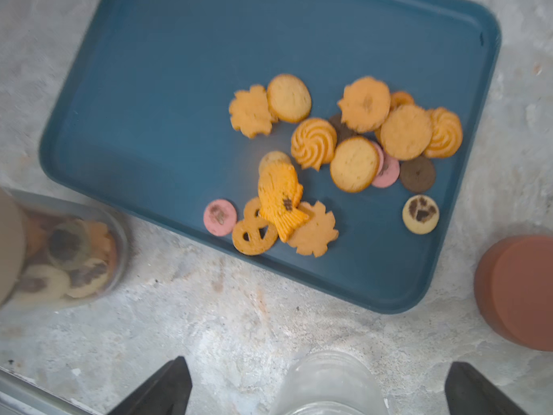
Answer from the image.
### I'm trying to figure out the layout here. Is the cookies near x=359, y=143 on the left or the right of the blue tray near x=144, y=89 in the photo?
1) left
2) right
2

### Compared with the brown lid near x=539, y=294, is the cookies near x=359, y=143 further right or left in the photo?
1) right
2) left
2

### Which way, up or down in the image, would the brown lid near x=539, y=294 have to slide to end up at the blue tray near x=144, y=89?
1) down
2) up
2

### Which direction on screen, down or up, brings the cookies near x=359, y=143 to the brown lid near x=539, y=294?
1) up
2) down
2

